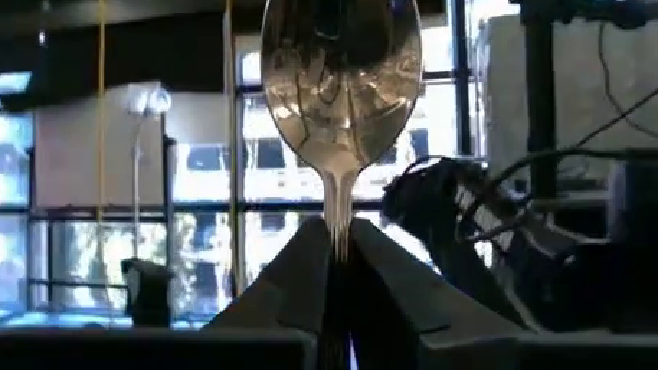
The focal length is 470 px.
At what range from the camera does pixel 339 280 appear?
0.094 metres

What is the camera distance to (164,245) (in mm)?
2976

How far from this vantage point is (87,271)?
304.8 cm

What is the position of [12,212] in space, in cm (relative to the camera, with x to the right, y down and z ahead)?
(-216.1, 18.9, 301.5)

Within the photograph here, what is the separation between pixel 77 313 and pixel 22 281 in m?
0.444

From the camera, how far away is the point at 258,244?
9.674 feet

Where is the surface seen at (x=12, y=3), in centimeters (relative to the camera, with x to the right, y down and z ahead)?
(-217.6, -124.4, 296.2)

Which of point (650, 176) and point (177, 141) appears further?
point (177, 141)

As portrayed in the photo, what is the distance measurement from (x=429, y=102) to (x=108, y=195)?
2.112 meters

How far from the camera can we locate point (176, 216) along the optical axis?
9.728 ft

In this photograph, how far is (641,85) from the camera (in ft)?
6.400

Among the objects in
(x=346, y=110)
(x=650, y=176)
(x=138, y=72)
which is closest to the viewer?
(x=346, y=110)

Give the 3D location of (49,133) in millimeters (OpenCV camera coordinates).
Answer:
(-1886, -348, 2983)

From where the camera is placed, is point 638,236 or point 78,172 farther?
point 78,172

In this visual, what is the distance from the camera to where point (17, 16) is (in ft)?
9.724

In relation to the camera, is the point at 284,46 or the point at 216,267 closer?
the point at 284,46

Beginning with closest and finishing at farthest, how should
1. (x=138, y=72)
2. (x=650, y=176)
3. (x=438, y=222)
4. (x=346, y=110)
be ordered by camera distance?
1. (x=346, y=110)
2. (x=650, y=176)
3. (x=438, y=222)
4. (x=138, y=72)

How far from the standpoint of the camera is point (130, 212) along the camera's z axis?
294.6 centimetres

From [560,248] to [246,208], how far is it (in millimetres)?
2660

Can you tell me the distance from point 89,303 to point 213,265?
2.978ft

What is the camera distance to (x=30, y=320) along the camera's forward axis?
2.989 meters

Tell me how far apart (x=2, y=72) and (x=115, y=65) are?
0.861 meters

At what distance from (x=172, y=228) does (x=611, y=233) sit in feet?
9.569
